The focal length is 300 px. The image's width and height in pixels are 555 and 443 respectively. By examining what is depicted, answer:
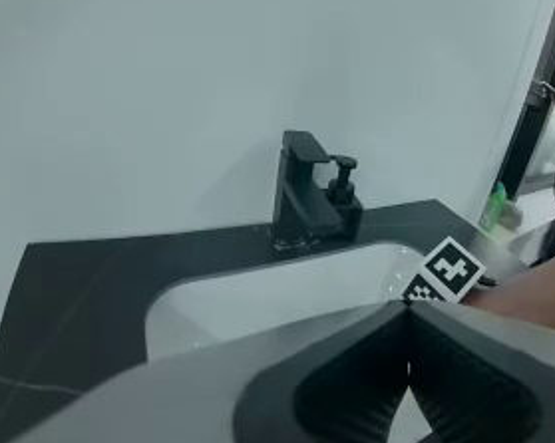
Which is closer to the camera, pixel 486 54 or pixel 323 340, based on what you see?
pixel 323 340

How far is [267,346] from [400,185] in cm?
59.7

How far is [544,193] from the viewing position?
135.5 centimetres

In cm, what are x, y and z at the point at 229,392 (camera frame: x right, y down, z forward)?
(-1.2, 3.7, 6.9)

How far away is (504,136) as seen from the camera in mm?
645

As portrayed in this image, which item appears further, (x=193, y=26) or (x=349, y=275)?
(x=349, y=275)

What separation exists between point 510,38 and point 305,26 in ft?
1.70

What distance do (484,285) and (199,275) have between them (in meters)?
0.38

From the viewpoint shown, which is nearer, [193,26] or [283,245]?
[193,26]

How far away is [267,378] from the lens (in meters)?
0.07

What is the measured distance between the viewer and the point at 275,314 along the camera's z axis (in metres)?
0.50

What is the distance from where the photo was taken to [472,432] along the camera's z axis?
69 millimetres

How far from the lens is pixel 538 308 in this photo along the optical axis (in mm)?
235

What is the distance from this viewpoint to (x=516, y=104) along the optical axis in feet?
1.94

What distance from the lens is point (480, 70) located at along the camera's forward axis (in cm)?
49.6

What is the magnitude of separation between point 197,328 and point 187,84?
33.1 cm

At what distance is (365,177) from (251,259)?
10.23 inches

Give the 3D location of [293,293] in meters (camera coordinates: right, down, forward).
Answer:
(0.022, 0.113, 0.497)

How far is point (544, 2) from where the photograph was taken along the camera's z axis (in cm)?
41.8

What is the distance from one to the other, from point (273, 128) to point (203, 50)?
0.15 metres

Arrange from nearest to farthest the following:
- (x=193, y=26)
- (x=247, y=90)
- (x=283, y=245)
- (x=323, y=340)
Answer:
(x=323, y=340), (x=193, y=26), (x=247, y=90), (x=283, y=245)

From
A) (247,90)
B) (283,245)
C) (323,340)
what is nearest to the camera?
(323,340)

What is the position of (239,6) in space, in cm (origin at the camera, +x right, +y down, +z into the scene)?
(-7.0, -27.1, 35.3)
